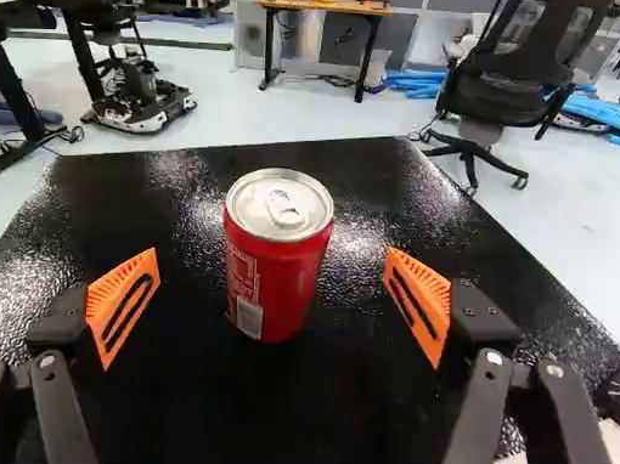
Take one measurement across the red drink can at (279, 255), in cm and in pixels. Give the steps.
Real size ≈ 5.1 cm
Edge pixels: (225, 255), (323, 255)
Size in the image = 323 − 225 = 98 px
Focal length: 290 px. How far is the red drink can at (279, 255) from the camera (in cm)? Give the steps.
Depth = focal length × real size ÷ size in the image = 290 × 5.1 ÷ 98 = 15.1 cm
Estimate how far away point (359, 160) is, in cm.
36.8
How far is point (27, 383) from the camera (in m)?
0.101
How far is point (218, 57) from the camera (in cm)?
339.3
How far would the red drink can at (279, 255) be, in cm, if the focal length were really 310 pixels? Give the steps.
Depth = focal length × real size ÷ size in the image = 310 × 5.1 ÷ 98 = 16.1 cm
